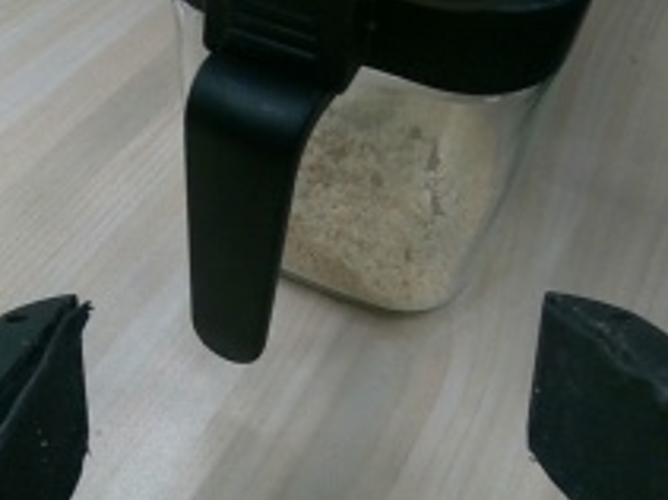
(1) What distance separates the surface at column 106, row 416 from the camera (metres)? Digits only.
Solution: 0.143
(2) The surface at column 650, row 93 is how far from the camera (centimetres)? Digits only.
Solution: 23.3
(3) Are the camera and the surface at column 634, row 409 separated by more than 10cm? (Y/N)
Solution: N
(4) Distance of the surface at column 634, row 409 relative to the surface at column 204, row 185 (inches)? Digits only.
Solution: 2.6
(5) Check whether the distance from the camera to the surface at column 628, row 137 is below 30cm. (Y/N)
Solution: Y
